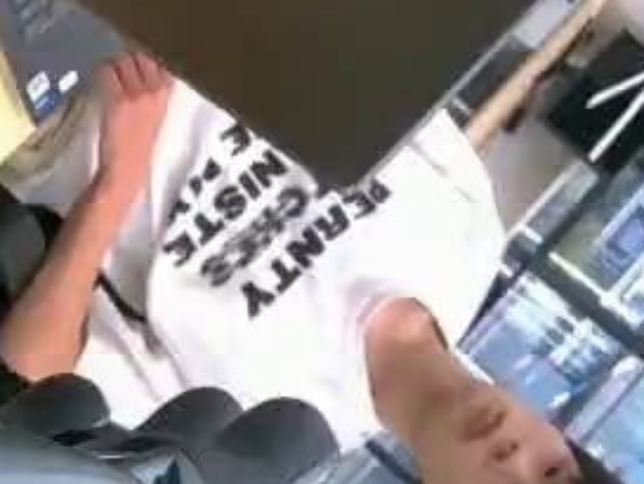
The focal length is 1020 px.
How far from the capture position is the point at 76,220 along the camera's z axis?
103.6 cm

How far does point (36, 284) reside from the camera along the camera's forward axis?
3.382 ft

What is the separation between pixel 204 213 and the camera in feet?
3.67

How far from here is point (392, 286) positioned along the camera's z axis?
3.921 feet

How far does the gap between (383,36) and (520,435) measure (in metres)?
0.80

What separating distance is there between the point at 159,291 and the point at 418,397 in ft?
0.96

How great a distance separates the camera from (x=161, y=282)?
43.70 inches

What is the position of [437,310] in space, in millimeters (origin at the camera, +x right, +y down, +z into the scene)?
(120, 74, 1226)

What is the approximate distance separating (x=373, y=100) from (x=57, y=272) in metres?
0.71

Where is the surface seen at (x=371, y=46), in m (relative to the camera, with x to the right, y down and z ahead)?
(0.017, -0.073, 0.391)

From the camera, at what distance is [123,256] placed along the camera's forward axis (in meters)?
1.12

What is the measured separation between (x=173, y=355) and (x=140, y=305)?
64mm

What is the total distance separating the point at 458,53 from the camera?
387 millimetres

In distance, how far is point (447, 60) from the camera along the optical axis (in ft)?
1.26

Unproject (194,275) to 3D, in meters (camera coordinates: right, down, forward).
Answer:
(-0.141, 0.036, 1.118)

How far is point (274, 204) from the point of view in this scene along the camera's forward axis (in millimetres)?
1146
